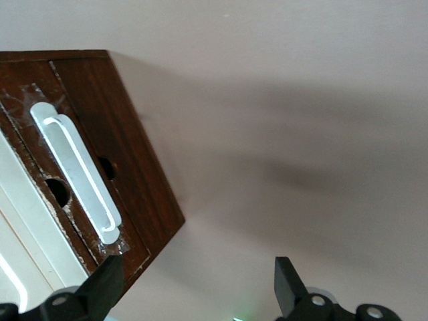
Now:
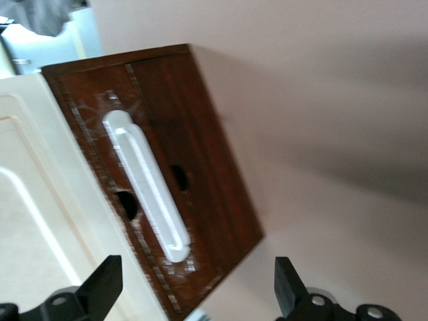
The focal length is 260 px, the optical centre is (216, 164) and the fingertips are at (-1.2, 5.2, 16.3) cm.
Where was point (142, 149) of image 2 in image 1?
[73, 139]
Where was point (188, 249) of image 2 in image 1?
[118, 232]
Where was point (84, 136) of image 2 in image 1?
[11, 124]
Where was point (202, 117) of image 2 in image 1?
[124, 115]
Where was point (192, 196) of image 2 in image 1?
[118, 185]
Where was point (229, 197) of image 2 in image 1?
[152, 186]
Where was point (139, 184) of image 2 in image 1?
[68, 172]
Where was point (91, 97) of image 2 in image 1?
[14, 88]
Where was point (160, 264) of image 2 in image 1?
[92, 247]
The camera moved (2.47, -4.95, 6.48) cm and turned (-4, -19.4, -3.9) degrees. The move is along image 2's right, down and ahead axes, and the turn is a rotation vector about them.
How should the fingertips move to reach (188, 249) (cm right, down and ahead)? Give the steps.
Match in image 1: (118, 232)
Lens distortion: small
Corrected for the turn = (118, 232) rotated by (4, 19.4, 3.9) degrees = (208, 206)
Shift in y = 206 - 249 = -43 px
Pixels from centre = 206 - 164 = 42 px
Depth = (focal length * move down - pixels from centre * move ahead) / shift = (260 * (-4.95) - 42 * 6.48) / (-43) = (-1287 - 272.16) / (-43) = -1559.16 / (-43) = 36.3 cm
Right of the camera = (x - centre x) * depth / focal length = (188 - 216) * 36.3 / 260 = -3.9 cm
Down from the camera = (y - centre y) * depth / focal length = (249 - 164) * 36.3 / 260 = 11.9 cm
From the fingertips = (right, down, depth) - fingertips = (-3.9, 11.9, 36.3) - (-1.2, 5.2, 16.3) = (-2.7, 6.7, 20.0) cm
Between the fingers? no
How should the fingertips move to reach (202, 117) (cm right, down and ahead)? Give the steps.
Match in image 1: (124, 115)
Lens distortion: small
Corrected for the turn = (124, 115) rotated by (4, 19.4, 3.9) degrees = (219, 96)
Shift in y = 96 - 117 = -21 px
Pixels from centre = 96 - 164 = -68 px
Depth = (focal length * move down - pixels from centre * move ahead) / shift = (260 * (-4.95) - (-68) * 6.48) / (-21) = (-1287 - (-440.64)) / (-21) = -846.36 / (-21) = 40.3 cm
Right of the camera ~ -2.0 cm
Down from the camera ~ -7.3 cm
From the fingertips = (right, down, depth) - fingertips = (-2.0, -7.3, 40.3) - (-1.2, 5.2, 16.3) = (-0.8, -12.5, 24.0) cm
Between the fingers? no
